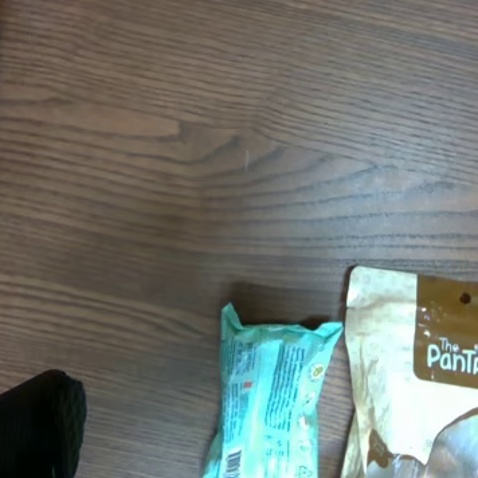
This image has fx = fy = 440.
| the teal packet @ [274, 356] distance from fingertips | 17.6 cm |
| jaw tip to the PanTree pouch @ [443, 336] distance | 20.7 cm |
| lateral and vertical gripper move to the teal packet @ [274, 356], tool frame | left 0.7 cm, down 10.8 cm |
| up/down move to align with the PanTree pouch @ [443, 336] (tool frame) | down 10.1 cm |
